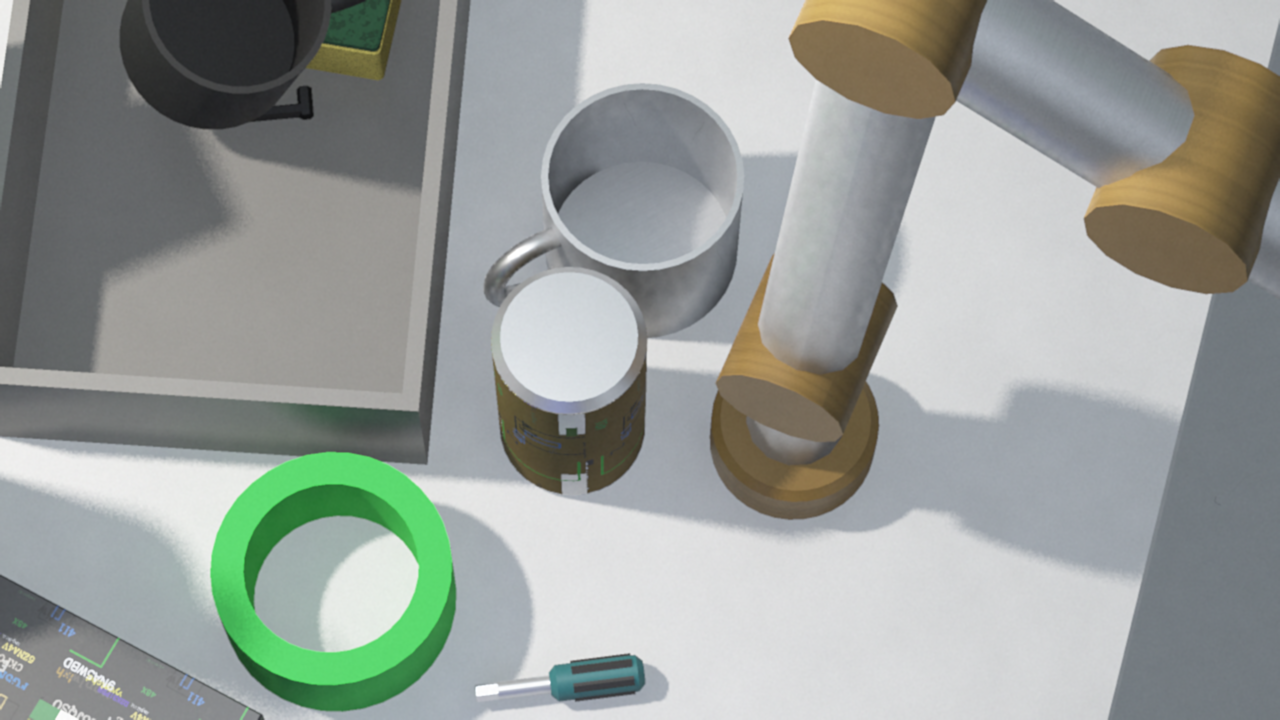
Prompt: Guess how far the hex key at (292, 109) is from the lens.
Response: 1.60 m.

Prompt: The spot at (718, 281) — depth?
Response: 1.55 m.

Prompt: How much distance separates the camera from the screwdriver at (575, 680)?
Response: 1.50 m.

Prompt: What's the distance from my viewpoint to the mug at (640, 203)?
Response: 1.59 m.

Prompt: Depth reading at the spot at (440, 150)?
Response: 1.52 m.

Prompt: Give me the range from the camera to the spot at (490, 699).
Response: 1.50 m.

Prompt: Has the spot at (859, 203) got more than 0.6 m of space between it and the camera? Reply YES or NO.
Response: YES.

